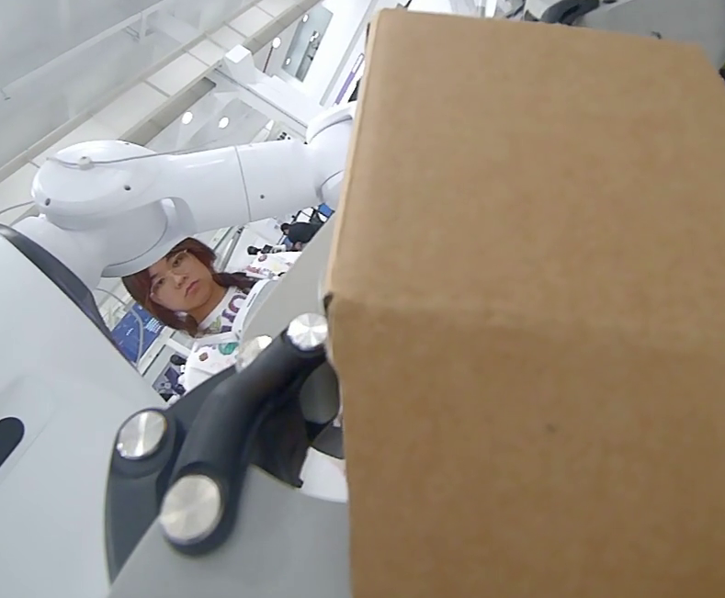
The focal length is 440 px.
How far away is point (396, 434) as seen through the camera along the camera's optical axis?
2.30 inches

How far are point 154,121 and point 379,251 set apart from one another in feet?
20.336

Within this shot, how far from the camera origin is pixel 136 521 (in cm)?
7.2

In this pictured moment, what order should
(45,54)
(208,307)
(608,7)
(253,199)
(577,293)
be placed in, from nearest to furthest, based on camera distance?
(577,293), (608,7), (253,199), (208,307), (45,54)

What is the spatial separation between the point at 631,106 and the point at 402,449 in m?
0.077

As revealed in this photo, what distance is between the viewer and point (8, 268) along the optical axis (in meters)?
0.343

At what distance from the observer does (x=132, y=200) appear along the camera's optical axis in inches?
16.91

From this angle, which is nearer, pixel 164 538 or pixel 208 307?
pixel 164 538

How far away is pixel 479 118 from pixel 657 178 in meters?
0.032

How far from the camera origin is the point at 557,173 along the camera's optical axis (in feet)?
0.227

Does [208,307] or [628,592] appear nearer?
[628,592]

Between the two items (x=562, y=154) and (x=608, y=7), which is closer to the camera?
(x=562, y=154)

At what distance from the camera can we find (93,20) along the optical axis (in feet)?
14.155

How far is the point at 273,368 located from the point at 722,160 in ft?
0.286

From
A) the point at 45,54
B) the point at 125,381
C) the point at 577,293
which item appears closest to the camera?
the point at 577,293

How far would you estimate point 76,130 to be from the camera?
4.862m

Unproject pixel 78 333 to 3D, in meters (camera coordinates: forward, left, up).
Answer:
(0.368, 0.230, -0.028)

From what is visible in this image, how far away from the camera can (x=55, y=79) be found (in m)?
4.279

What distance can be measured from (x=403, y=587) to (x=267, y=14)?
7.234 m

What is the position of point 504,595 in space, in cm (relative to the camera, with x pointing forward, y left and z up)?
(5.9, -1.7, -3.6)

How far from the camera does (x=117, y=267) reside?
0.474 metres

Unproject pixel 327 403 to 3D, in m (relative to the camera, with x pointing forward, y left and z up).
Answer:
(0.085, 0.007, -0.018)

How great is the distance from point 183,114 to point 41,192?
600.6 cm
